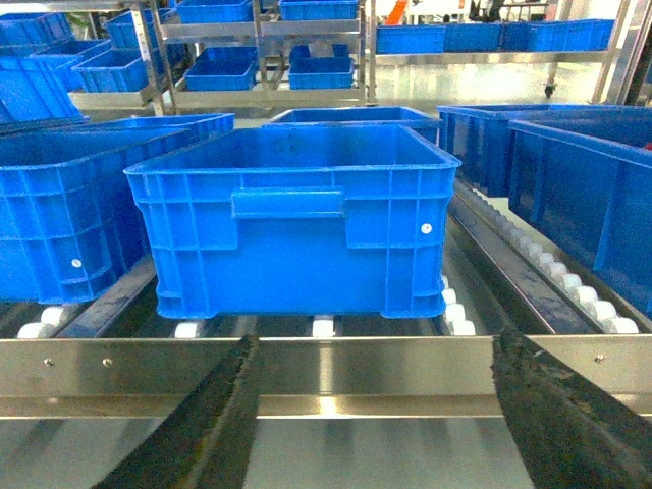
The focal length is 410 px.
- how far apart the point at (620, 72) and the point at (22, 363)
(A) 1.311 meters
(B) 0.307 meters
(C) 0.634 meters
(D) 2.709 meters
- (A) 1.311 meters
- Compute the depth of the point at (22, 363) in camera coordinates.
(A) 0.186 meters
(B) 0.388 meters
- (B) 0.388 meters
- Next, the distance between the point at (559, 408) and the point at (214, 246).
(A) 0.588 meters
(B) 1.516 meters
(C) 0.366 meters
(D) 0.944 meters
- (C) 0.366 meters
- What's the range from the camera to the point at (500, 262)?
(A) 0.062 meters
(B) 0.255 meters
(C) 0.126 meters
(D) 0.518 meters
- (D) 0.518 meters
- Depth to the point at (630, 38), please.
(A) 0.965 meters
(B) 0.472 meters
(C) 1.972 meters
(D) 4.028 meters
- (A) 0.965 meters
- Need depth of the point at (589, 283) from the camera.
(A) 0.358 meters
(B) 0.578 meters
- (B) 0.578 meters
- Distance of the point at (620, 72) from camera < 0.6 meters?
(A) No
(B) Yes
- (A) No
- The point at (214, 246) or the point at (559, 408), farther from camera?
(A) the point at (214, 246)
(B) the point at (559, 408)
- (A) the point at (214, 246)
